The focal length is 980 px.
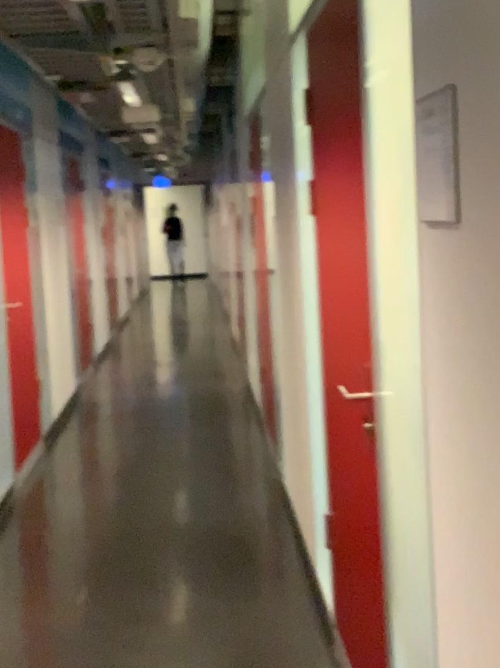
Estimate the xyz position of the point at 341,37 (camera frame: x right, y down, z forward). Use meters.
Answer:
(0.25, -0.80, 2.61)

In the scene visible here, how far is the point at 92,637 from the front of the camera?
366cm

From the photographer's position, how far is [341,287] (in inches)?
118

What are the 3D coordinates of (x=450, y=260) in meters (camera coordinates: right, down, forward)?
(0.33, -0.12, 1.58)

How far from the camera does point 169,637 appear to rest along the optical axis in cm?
362

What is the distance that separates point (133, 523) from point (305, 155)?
8.69 feet

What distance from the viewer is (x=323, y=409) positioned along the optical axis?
3.21m

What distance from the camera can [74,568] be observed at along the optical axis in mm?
4325

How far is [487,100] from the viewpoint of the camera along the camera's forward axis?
1.33 m

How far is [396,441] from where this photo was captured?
2.04 meters

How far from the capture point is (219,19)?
3928 mm

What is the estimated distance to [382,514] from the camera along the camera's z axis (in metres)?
2.17

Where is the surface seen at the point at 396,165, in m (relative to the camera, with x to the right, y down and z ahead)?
(0.28, -0.32, 1.85)
